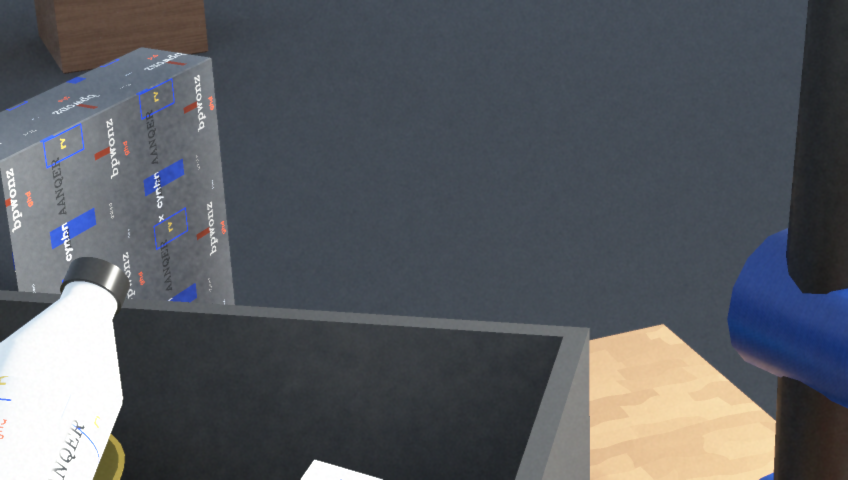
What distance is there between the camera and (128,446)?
962 millimetres

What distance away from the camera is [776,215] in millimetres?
3099

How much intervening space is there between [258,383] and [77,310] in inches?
5.52

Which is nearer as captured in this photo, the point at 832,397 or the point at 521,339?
the point at 521,339

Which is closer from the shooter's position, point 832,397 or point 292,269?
point 832,397

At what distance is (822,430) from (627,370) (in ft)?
1.014

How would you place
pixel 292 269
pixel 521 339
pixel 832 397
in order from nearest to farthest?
pixel 521 339
pixel 832 397
pixel 292 269

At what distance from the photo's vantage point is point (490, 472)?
0.918 m

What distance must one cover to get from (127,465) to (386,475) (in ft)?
0.476

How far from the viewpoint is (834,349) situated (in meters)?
0.961

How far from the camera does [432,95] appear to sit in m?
3.746

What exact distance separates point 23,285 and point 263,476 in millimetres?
172

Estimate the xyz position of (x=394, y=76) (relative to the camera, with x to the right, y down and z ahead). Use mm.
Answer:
(-64, -354, 3869)

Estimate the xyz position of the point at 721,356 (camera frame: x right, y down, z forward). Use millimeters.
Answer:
(438, 172, 2636)

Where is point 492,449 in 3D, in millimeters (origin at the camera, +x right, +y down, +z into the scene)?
(35, 107, 912)

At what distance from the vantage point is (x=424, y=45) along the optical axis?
4.059m

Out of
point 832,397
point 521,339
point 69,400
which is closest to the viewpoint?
point 69,400

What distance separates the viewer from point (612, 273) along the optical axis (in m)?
2.913

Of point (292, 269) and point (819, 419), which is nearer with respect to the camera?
point (819, 419)

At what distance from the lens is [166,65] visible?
3.574ft

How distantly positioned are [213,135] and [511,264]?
1868 millimetres

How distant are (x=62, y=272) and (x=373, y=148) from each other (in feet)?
8.122

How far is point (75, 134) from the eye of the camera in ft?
3.285
